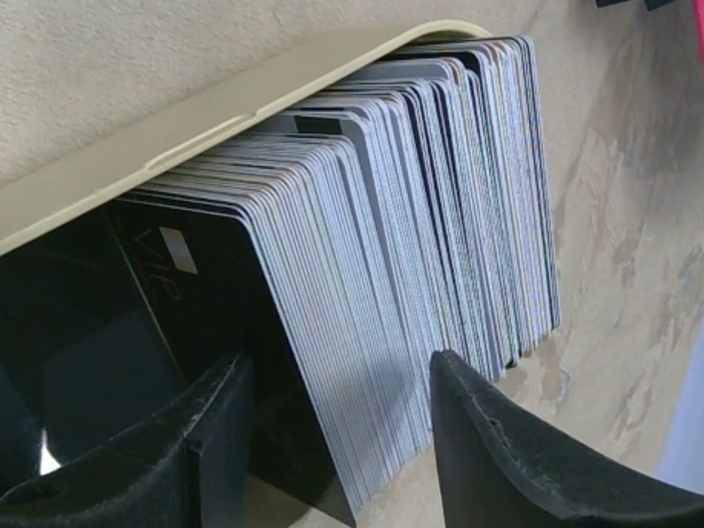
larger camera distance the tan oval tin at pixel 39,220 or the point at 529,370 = The point at 529,370
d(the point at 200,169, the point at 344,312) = 4.2 cm
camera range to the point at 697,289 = 39.2 cm
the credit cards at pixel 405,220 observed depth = 14.2 cm
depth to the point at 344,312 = 13.7 cm
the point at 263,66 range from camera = 17.5 cm
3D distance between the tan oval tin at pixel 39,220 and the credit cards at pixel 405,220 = 7.1 cm
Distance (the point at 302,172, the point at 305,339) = 3.3 cm
